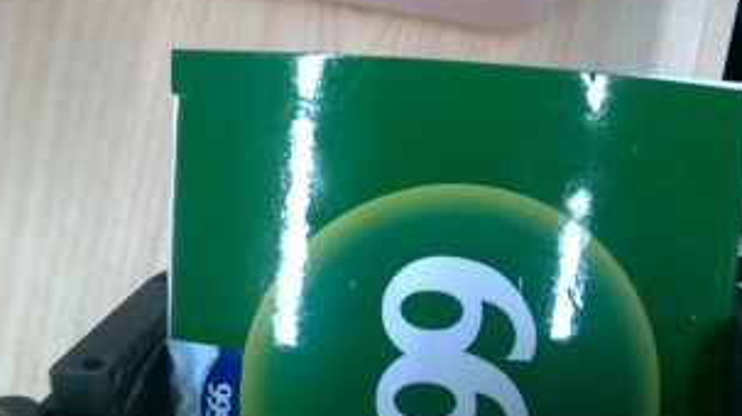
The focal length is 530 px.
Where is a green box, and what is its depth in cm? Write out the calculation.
Location: (456, 223)
Edges: (171, 300), (732, 309)
Size in pixels = √((732 - 171)² + (309 - 300)²) = 561 px
True size ≈ 7.7 cm
Distance = focal length × true size / size in pixels = 530 × 7.7 / 561 = 7.3 cm
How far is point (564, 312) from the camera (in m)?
0.072
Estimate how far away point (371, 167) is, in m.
0.071
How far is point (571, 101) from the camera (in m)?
0.070
